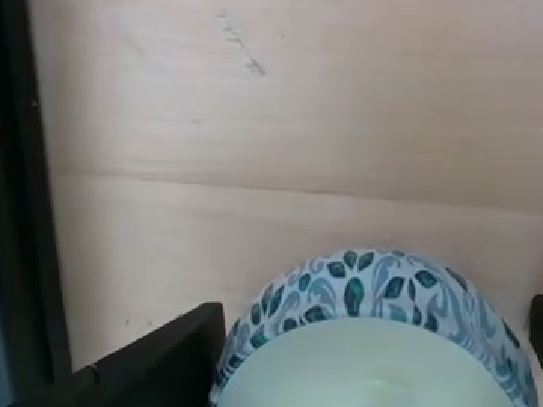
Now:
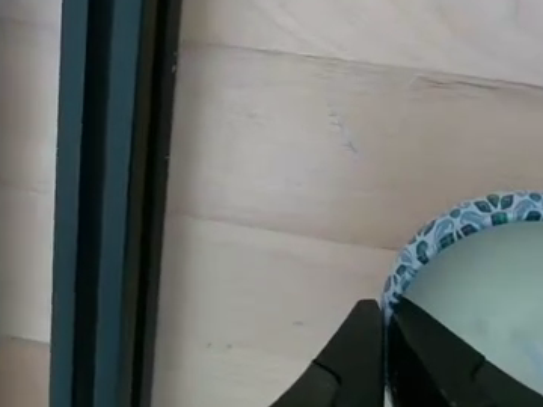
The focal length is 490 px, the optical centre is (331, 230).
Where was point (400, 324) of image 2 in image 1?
on the gripper
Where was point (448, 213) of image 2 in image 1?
moved
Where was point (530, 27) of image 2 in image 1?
out of view
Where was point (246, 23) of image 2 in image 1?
out of view
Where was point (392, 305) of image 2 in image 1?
on the gripper
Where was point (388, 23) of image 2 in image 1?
out of view
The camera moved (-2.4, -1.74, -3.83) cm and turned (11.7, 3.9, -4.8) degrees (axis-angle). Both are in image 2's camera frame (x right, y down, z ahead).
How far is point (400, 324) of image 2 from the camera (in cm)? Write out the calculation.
Same point in image 1: it moves with the camera, so can't triangulate
Depth by eye ≈ 9.0 cm
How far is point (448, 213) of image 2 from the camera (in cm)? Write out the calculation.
Same point in image 1: it moved, so can't triangulate
Depth by eye ≈ 11.1 cm
